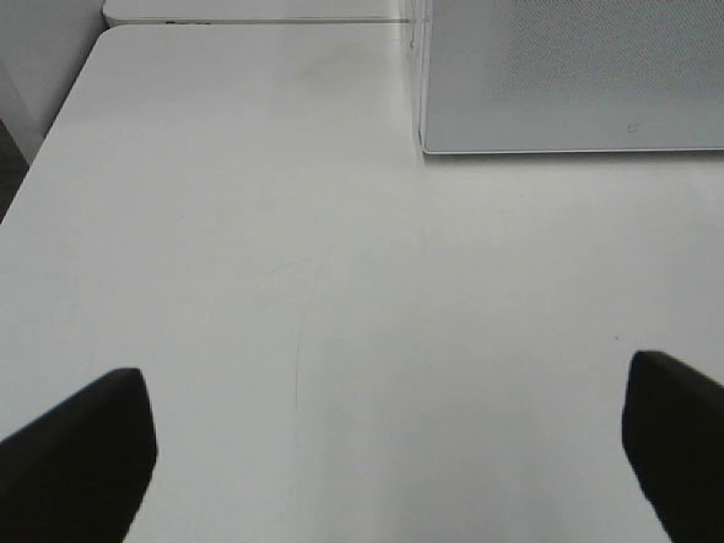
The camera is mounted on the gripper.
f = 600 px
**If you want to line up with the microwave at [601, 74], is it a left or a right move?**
Right

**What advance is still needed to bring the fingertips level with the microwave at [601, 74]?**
0.397 metres

